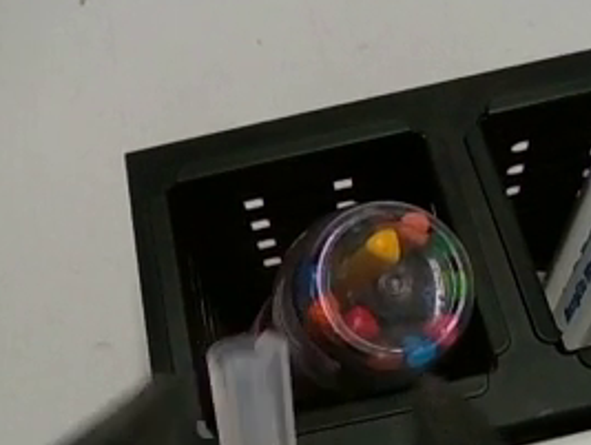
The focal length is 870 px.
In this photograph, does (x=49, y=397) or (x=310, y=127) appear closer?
(x=310, y=127)

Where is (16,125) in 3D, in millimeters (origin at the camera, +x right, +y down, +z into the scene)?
(-136, -47, 437)

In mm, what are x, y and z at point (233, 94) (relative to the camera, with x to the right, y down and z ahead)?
(-30, -62, 431)

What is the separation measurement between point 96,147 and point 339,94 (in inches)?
4.70

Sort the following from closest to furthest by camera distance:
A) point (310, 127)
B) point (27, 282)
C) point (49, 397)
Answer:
point (310, 127) < point (49, 397) < point (27, 282)

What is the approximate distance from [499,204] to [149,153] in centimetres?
10.1

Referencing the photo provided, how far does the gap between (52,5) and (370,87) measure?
0.18 m

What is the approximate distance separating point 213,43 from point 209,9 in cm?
2.3

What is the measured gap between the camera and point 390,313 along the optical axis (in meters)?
0.20

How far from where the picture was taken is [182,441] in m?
0.15

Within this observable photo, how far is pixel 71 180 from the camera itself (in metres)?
0.42

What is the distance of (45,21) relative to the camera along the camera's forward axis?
0.47m

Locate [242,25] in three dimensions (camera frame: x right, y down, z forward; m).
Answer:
(-0.027, -0.099, 0.453)

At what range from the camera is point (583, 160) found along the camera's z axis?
0.904 ft

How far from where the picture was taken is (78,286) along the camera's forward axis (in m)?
0.39

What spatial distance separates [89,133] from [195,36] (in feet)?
0.24

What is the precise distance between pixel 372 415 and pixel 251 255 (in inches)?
3.49

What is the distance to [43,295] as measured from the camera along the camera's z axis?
0.39 m

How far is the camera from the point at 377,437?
206mm

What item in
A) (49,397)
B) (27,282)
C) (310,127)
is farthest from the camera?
(27,282)

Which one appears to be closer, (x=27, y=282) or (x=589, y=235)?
(x=589, y=235)

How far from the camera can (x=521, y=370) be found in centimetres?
21.0
